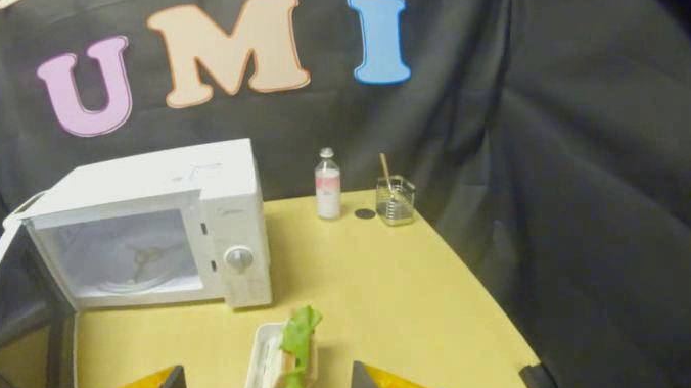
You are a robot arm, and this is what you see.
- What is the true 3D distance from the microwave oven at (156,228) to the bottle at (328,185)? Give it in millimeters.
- 444 mm
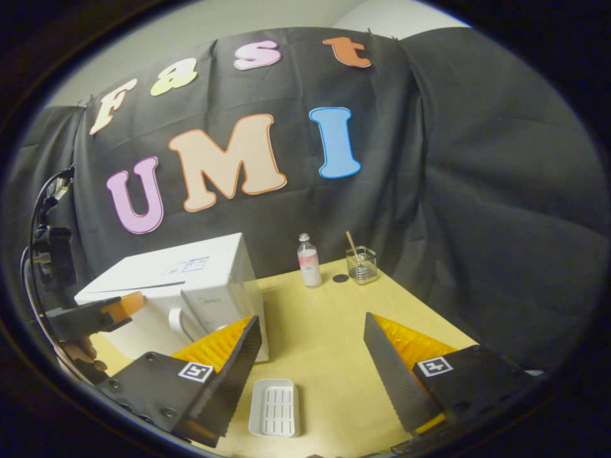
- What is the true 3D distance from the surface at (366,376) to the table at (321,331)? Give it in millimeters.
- 183 mm
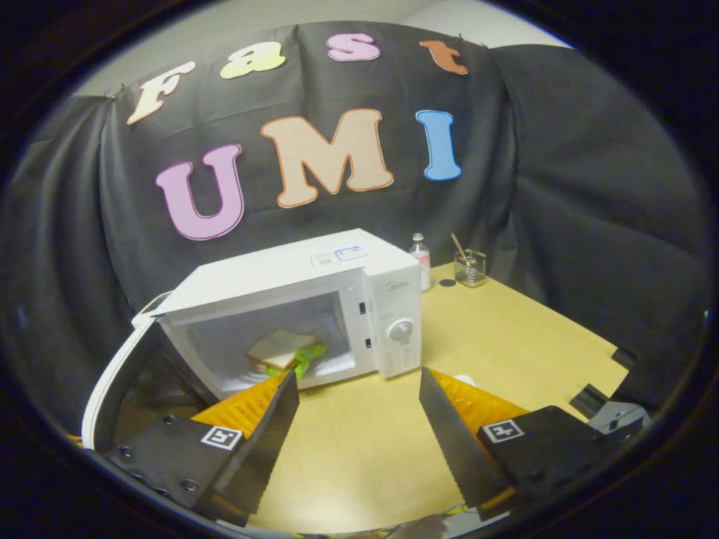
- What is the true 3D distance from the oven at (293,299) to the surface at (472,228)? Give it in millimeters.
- 786 mm
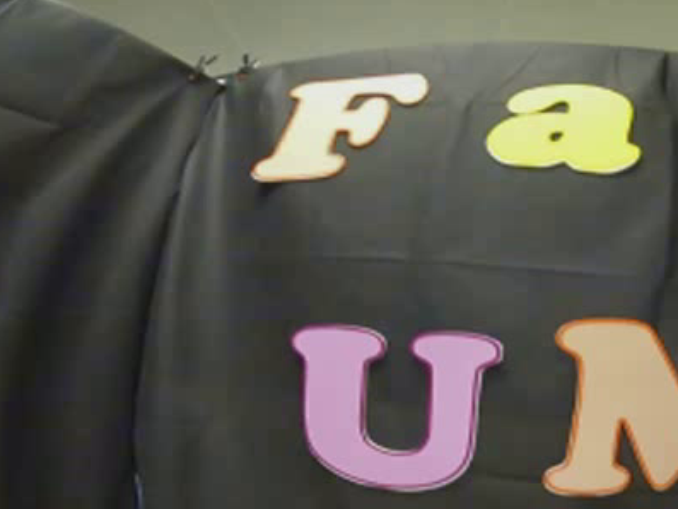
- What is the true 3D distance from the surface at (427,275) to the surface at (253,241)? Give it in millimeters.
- 306 mm
